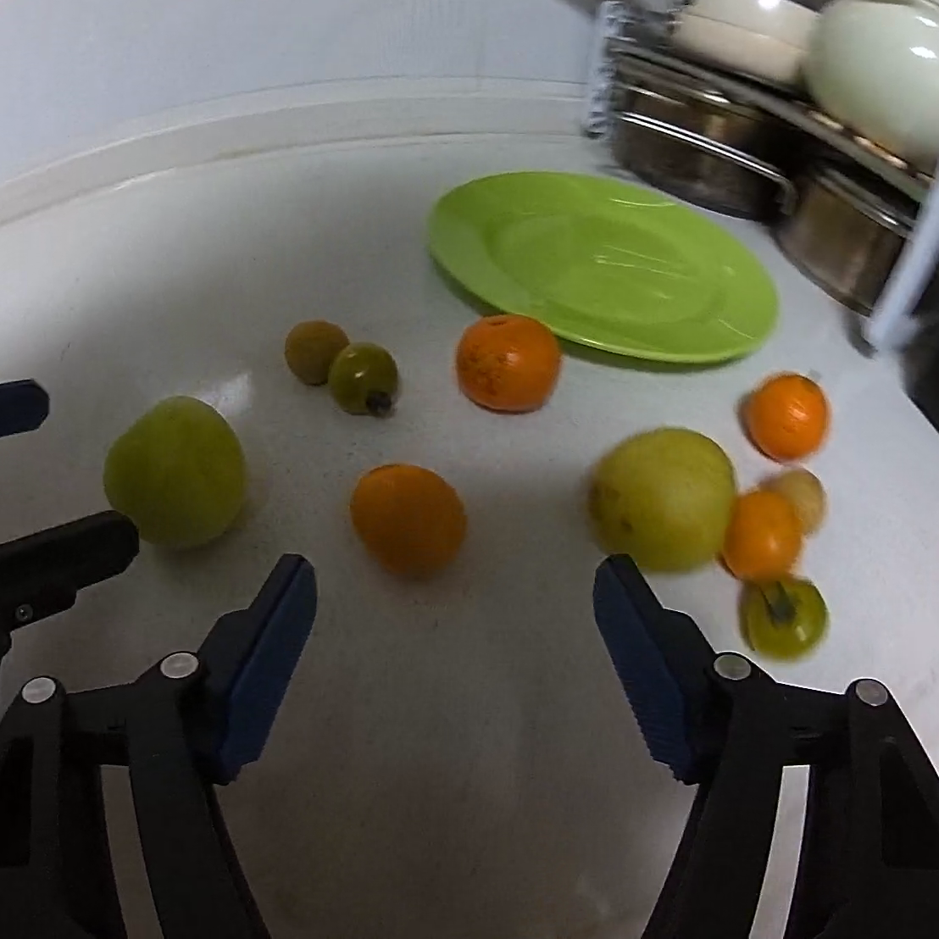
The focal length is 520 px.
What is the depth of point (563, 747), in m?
0.129
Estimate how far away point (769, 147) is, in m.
0.348
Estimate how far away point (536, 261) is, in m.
0.299
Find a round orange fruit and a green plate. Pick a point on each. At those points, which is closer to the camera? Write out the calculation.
Round orange fruit: at (506, 355), depth ≈ 19.6 cm
Green plate: at (619, 267), depth ≈ 30.4 cm
Depths: 19.6 < 30.4
Answer: round orange fruit
